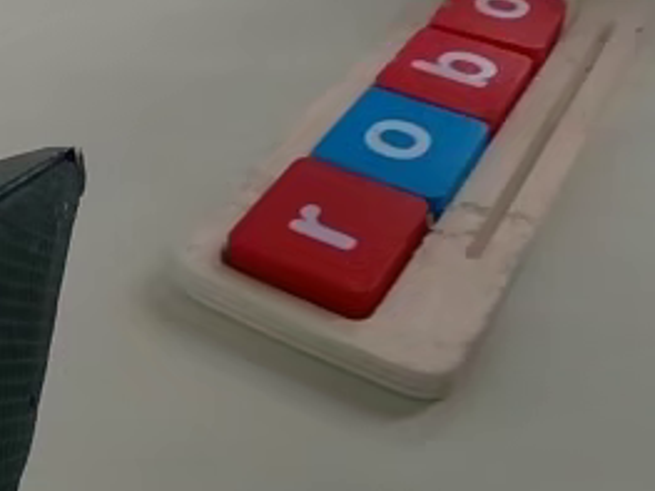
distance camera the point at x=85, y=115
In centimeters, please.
25.3 cm

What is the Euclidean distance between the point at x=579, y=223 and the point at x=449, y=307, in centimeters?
5.0 cm

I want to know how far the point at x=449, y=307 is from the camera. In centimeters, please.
19.8 cm

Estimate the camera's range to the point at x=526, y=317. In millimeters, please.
207 mm

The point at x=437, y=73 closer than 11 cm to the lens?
nope

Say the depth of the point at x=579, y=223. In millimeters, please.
230 mm

